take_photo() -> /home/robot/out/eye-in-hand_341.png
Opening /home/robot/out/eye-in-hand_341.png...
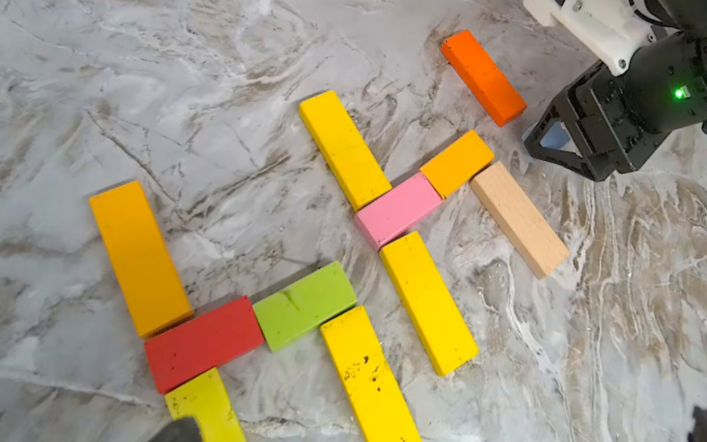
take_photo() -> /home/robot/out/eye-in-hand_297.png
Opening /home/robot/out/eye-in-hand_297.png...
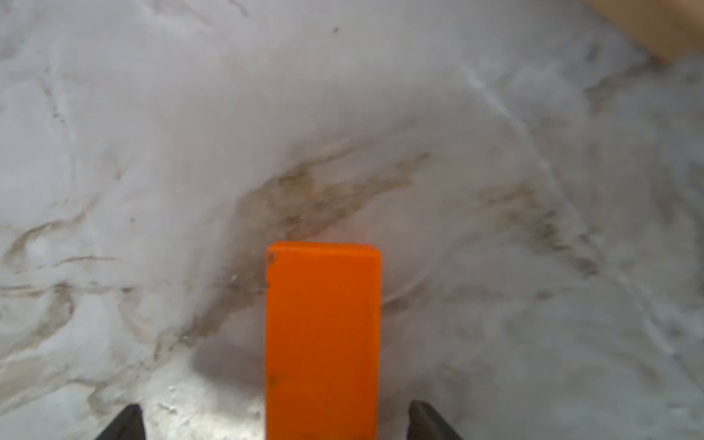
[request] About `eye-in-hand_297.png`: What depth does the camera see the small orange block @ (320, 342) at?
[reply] 9.2 cm.
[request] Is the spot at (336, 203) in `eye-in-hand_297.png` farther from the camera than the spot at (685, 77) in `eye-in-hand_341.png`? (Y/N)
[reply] N.
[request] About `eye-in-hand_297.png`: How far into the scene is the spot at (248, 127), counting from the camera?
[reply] 10.2 cm.
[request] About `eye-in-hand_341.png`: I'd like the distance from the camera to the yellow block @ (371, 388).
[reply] 31.8 cm.
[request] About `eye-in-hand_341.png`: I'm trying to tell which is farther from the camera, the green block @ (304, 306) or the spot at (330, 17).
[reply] The spot at (330, 17).
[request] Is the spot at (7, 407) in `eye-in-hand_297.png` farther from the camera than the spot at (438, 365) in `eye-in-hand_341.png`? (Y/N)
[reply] N.
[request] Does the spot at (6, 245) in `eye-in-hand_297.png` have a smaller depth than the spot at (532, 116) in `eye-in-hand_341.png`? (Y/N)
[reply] Y.
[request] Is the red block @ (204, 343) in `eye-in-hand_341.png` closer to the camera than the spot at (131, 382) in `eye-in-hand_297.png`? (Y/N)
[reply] N.
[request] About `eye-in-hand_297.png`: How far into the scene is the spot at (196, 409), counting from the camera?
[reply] 10.7 cm.
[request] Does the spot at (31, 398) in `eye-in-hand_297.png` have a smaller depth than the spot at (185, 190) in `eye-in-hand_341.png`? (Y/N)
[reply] Y.
